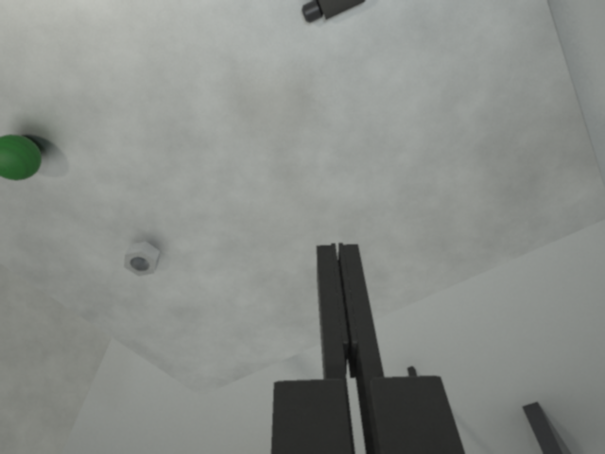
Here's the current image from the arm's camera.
Question: the depth at the nut at x=138, y=263 in meters? Roughly is fine.
Answer: ~0.46 metres

Question: Check the photo: how much farther is the spot at pixel x=588, y=113 than the spot at pixel x=232, y=180 in meters? Roughly is fine.
Answer: ~0.87 metres

Question: Camera distance of the spot at pixel x=209, y=409 in meters? Roughly is fine.
Answer: ~2.24 metres

Question: From where the camera sits, does the ball at x=18, y=157 lie nearer than the spot at pixel x=72, y=400?
Answer: yes

